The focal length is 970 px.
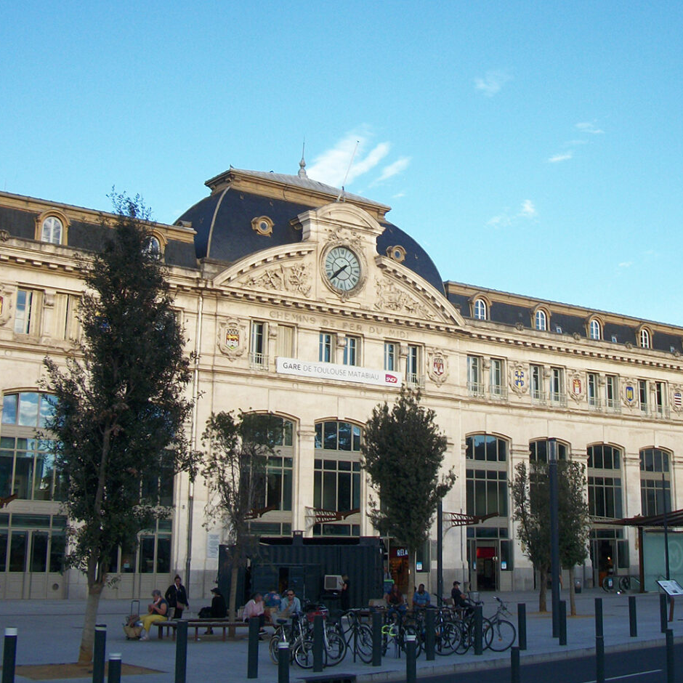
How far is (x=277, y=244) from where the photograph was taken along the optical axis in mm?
46065

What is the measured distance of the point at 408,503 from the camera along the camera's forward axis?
30.6 metres

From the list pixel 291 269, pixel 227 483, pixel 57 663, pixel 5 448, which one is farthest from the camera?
pixel 291 269

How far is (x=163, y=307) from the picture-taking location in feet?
66.6

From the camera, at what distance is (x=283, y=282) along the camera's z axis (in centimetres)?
4481

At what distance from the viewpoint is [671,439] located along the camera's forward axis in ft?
193

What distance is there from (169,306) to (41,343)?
1934cm

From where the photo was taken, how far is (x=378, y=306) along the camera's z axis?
47.5 m

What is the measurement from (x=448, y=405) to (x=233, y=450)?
22420mm

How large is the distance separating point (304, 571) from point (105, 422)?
11.9 metres

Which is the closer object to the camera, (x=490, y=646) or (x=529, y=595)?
(x=490, y=646)

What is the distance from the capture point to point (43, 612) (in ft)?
107

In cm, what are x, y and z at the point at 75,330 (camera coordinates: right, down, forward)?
(-1088, -43, 3972)

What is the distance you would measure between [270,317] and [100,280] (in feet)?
80.3

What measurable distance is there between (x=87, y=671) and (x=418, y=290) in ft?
110

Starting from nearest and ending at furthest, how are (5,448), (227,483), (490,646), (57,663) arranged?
(57,663), (490,646), (227,483), (5,448)

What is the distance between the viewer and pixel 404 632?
20527mm

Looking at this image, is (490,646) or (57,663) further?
(490,646)

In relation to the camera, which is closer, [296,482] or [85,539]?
[85,539]

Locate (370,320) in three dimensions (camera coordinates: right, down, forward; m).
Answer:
(1.39, -1.04, 47.05)

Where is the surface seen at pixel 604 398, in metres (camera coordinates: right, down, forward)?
(15.40, 3.33, 56.56)

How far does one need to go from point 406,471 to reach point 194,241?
1862 cm

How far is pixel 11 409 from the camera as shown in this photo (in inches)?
1499
